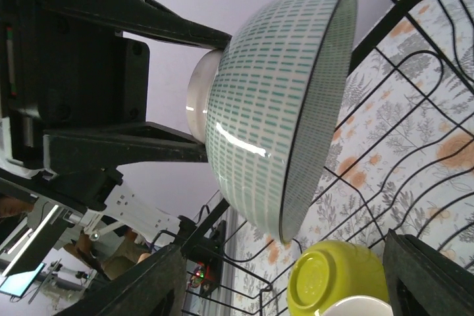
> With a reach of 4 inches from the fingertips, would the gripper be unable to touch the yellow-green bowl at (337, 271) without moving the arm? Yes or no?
Yes
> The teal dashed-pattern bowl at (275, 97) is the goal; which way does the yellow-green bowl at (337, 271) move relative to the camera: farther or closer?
closer
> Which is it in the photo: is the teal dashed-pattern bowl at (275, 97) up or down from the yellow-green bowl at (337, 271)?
up
